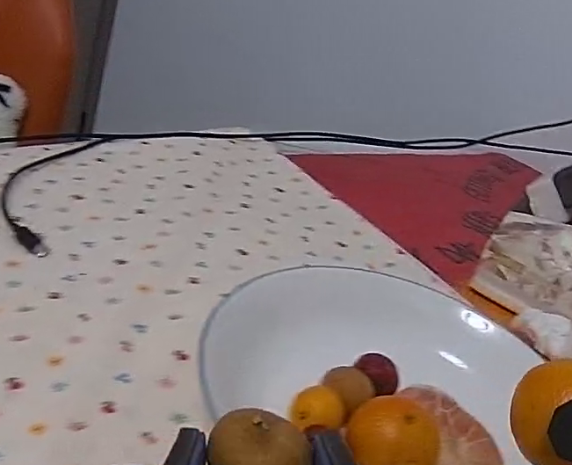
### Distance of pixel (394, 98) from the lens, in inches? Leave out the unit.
43.0

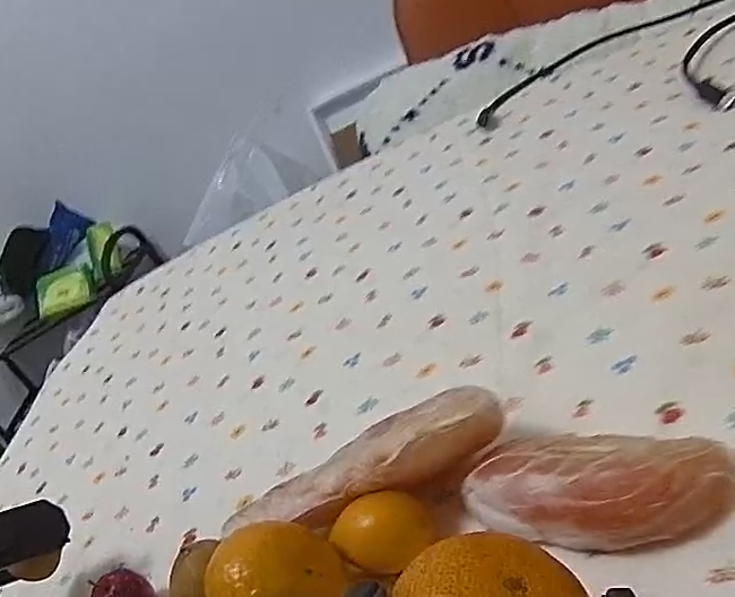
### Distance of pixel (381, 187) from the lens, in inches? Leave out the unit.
19.3

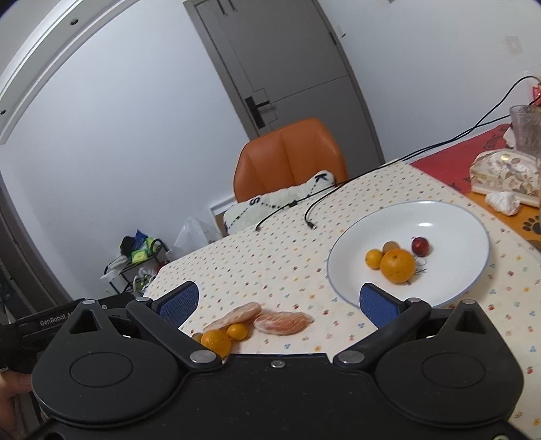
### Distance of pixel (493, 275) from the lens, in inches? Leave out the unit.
8.1

